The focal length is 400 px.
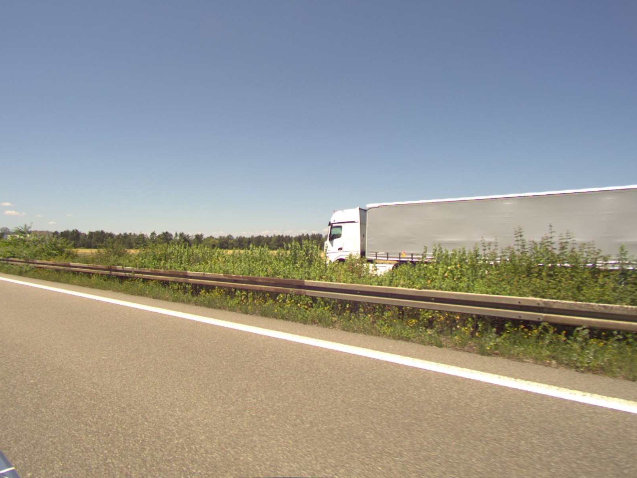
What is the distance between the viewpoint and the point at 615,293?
213 inches

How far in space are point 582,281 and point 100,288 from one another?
1234 cm

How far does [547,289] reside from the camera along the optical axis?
18.7ft

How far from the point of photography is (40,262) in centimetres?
1791

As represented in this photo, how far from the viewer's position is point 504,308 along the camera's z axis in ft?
18.6

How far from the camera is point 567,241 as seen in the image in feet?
21.2

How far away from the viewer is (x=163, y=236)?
14.2 m

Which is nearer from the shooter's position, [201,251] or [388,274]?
[388,274]

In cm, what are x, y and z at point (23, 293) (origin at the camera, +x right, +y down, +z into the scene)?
(-891, 161, 1139)

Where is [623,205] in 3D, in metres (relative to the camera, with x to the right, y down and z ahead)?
(10.90, -1.16, 15.10)

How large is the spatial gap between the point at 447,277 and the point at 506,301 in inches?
77.0

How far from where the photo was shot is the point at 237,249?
11967mm

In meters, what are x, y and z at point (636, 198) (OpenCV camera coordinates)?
(11.21, -1.40, 14.91)

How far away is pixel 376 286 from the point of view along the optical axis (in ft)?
24.3

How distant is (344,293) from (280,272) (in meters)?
2.93

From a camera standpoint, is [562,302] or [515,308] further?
[515,308]

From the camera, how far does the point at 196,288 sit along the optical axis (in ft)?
34.2

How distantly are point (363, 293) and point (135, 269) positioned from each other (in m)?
7.90

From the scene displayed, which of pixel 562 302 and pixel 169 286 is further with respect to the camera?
pixel 169 286

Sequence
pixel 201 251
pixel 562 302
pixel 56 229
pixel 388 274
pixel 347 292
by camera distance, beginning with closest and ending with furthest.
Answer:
pixel 562 302 < pixel 347 292 < pixel 388 274 < pixel 201 251 < pixel 56 229

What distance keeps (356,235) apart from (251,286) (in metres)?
13.6

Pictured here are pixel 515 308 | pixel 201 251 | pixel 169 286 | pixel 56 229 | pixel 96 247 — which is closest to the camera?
pixel 515 308

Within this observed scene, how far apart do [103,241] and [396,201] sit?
13544 millimetres
